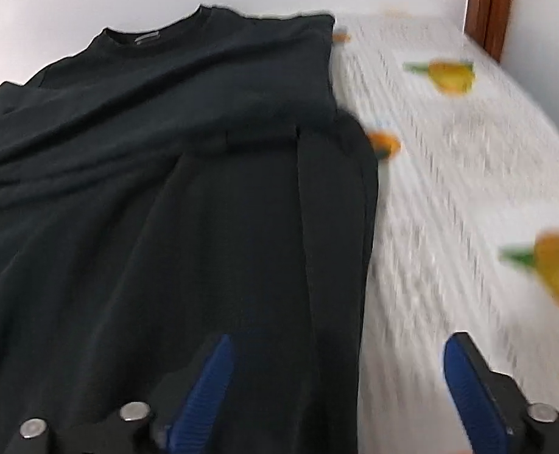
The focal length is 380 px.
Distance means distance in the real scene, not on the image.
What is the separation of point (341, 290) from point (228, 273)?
0.063 metres

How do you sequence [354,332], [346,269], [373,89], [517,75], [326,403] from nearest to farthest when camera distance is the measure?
1. [326,403]
2. [354,332]
3. [346,269]
4. [373,89]
5. [517,75]

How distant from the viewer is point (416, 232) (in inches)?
8.63

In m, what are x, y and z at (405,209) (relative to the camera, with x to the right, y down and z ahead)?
(0.080, -0.011, 0.231)

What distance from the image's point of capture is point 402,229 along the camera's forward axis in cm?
22.3

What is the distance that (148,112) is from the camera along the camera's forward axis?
31.9 cm

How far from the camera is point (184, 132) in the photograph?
278 mm

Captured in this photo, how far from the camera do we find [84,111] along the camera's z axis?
0.325m

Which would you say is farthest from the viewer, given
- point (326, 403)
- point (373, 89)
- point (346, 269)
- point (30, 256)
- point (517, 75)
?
point (517, 75)

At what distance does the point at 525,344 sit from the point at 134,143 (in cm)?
30.4

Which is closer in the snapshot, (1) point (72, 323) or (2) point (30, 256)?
(1) point (72, 323)

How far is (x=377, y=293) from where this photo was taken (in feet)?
0.653

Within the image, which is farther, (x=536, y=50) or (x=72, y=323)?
(x=536, y=50)

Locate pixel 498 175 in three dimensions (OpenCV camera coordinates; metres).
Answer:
(0.157, -0.039, 0.240)

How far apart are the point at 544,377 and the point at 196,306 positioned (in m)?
0.190

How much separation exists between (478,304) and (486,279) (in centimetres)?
1.6

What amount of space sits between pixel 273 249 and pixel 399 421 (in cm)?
11.4

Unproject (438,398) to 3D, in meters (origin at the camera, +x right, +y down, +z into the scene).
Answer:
(0.075, 0.084, 0.159)

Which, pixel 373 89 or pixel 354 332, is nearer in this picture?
pixel 354 332

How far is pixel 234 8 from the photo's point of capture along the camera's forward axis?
18.74 inches

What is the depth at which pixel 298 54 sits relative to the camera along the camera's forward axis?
1.211 feet

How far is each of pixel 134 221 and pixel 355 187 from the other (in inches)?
5.75

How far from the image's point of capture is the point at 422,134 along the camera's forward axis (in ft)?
0.911
